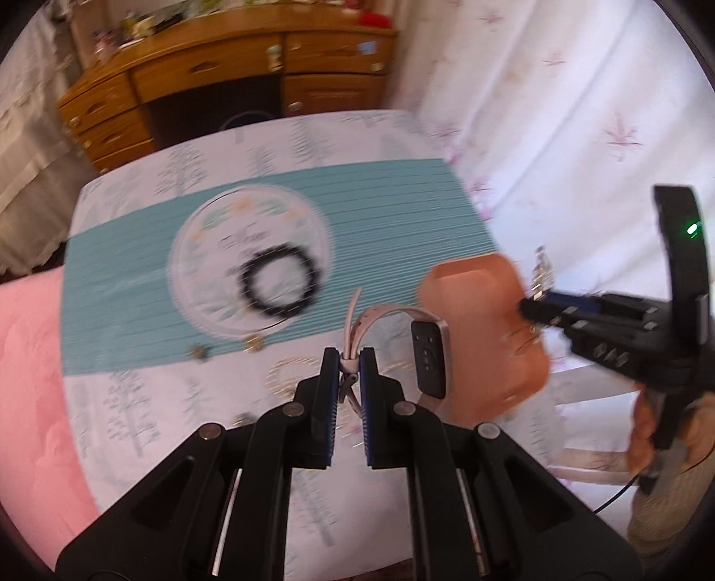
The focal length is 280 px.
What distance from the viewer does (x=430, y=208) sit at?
369 mm

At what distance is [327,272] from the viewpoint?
0.31 metres

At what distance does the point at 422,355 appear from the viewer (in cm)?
14.7

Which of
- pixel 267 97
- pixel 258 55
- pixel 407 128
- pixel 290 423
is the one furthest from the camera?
pixel 267 97

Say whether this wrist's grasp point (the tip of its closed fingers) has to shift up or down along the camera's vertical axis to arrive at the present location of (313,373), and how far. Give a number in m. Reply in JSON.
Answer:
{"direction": "down", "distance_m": 0.060}

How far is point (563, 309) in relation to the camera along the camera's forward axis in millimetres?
149

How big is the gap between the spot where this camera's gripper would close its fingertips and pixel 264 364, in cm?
16.8

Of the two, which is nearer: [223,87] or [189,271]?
[189,271]

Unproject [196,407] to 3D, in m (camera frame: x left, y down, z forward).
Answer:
(0.161, 0.133, 0.234)

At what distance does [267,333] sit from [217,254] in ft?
0.38

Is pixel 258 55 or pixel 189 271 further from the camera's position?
pixel 258 55

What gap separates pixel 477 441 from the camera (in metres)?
0.06

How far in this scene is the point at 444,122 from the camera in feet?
1.96

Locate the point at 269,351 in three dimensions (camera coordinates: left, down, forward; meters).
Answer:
(0.083, 0.073, 0.270)

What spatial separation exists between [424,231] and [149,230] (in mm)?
379

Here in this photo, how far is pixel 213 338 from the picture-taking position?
0.27 metres

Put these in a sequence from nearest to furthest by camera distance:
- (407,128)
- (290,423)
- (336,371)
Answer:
(290,423)
(336,371)
(407,128)

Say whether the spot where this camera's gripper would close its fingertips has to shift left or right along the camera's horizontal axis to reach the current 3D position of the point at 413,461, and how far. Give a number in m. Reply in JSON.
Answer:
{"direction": "right", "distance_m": 0.017}

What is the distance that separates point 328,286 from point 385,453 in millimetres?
246

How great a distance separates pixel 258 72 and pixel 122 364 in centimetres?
84.6

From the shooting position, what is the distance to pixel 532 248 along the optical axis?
0.41m

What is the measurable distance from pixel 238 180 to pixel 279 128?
5.10 inches

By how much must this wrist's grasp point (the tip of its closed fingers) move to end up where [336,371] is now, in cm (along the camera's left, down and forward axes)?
(0.5, 0.1, -2.6)

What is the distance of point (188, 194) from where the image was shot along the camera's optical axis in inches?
12.95

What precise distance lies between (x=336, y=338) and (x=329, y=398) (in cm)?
19.9

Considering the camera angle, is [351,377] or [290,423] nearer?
[290,423]

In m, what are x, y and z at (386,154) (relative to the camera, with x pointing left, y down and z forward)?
(-0.059, -0.202, 0.402)
